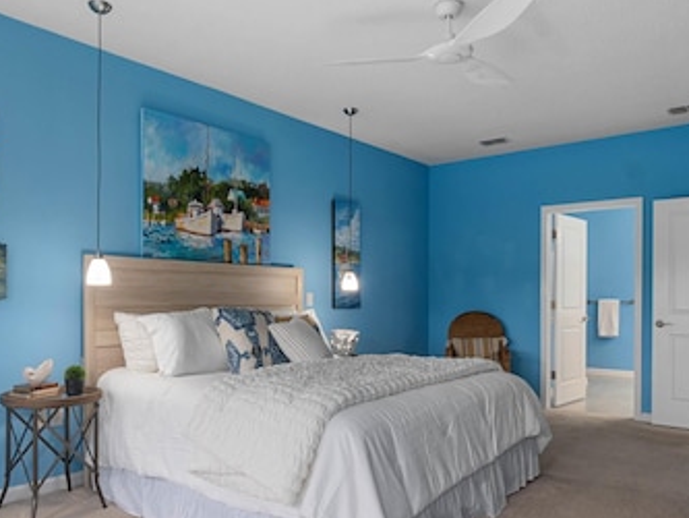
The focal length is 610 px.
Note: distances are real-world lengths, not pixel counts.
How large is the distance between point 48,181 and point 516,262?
4.73 m

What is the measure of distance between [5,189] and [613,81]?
4.06m

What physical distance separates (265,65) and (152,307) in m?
1.77

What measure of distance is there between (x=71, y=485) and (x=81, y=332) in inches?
35.9

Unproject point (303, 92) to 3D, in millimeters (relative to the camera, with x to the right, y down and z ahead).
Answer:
(-325, -1221, 4754)

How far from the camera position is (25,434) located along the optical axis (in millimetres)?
3209

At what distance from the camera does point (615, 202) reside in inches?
239

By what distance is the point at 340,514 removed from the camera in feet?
7.34

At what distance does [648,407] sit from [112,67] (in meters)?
5.29

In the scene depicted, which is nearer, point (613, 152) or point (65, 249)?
point (65, 249)

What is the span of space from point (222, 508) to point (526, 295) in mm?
4669

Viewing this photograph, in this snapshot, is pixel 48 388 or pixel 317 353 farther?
pixel 317 353

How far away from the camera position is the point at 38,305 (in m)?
3.39

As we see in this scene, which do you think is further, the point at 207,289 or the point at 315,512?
the point at 207,289

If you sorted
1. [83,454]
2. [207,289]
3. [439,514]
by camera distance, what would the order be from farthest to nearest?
[207,289], [83,454], [439,514]

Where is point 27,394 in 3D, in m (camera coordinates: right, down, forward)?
(-1.62, 0.69, 2.97)

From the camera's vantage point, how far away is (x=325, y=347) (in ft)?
13.4

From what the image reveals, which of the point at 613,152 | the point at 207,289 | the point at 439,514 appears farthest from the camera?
the point at 613,152

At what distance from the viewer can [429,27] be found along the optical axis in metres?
3.67

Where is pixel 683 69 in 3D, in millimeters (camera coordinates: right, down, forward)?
(2246, -1229, 4417)

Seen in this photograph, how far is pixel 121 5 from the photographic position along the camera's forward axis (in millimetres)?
3345

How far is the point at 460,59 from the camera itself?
3.33 metres

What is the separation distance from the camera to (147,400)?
307 cm
